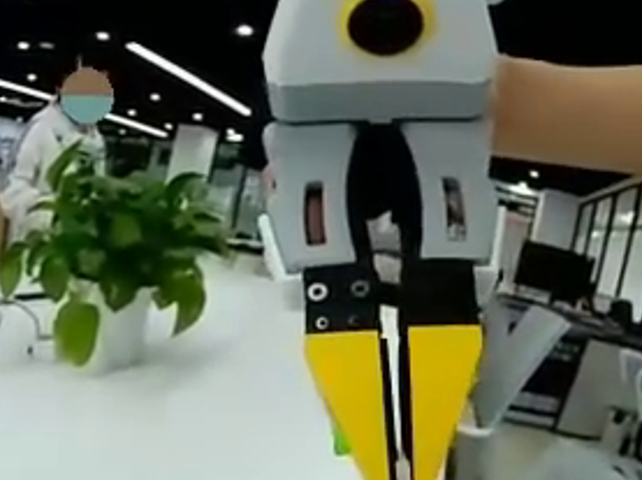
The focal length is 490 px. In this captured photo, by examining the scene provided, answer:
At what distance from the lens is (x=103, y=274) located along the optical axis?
0.615 meters

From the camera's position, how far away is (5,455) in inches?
14.51

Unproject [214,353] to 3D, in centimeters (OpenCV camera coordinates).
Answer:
(-19.3, 19.5, 84.0)

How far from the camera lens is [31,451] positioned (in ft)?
1.284

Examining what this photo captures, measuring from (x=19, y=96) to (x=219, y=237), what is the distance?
5664 mm

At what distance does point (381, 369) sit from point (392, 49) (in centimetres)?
9.4

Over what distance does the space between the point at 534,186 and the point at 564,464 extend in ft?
17.783

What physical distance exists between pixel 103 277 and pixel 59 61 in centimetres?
539.6

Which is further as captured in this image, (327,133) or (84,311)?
(84,311)

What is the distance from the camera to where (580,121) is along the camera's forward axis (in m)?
0.271

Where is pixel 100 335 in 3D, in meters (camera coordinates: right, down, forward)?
(-0.311, 0.119, 0.624)

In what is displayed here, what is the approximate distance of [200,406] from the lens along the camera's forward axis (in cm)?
59.8

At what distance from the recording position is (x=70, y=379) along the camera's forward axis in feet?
1.933

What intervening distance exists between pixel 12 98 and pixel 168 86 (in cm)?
196.8

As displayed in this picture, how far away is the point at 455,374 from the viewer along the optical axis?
0.117m

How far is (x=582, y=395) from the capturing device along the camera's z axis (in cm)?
250.8

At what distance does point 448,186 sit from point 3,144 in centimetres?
570.7

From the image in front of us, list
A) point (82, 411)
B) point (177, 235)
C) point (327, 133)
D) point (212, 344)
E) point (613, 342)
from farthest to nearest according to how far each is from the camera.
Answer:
point (613, 342) → point (212, 344) → point (177, 235) → point (82, 411) → point (327, 133)

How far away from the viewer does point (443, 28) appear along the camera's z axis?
0.448 ft

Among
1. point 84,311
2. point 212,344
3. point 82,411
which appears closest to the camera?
point 82,411

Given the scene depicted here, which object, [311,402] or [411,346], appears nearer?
[411,346]

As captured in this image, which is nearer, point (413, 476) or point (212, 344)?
point (413, 476)

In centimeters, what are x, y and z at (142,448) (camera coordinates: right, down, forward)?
(-19.6, 20.8, 45.7)
